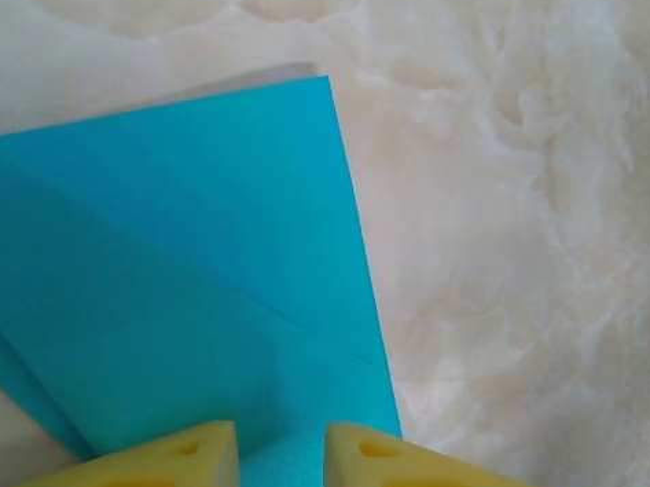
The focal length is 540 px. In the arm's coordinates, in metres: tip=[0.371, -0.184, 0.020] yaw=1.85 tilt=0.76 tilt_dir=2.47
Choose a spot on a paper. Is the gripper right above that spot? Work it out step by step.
Paper: pixel (164, 256)
Where the gripper would land: (261, 435)
Gap right in the picture ≈ -0.019 m
Gap up in the picture ≈ 0.034 m
Picture right, in the arm's axes = (cos(yaw), sin(yaw)) = (cos(1.85), sin(1.85)) = (-0.276, 0.961)
Picture up, in the arm's axes = (-sin(yaw), cos(yaw)) = (-0.961, -0.276)
Move = gap right × picture right + gap up × picture up = -0.019 × (-0.276, 0.961) + 0.034 × (-0.961, -0.276) = (-0.027, -0.028) m
New position = tip + move = (0.371, -0.184) + (-0.027, -0.028) = (0.344, -0.212) m
Length of the move = √((-0.027)² + (-0.028)²) = 0.039 m
Lined up (within 0.02 m)? 0.039 ≥ 0.02, so no
